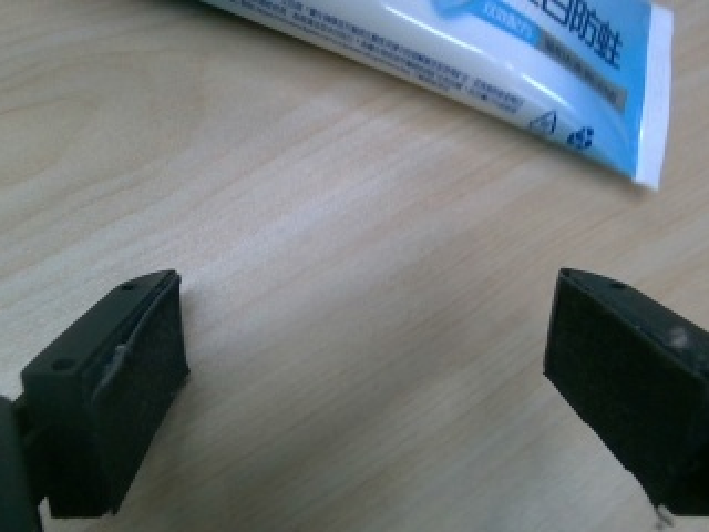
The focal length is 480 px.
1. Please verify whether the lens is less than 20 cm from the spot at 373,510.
Yep
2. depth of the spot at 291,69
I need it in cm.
12.6 cm
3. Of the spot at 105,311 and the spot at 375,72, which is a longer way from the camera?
The spot at 375,72
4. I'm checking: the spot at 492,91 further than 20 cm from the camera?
Nope
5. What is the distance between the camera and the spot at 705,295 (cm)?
13.9 cm
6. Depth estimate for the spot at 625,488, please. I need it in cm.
12.0 cm
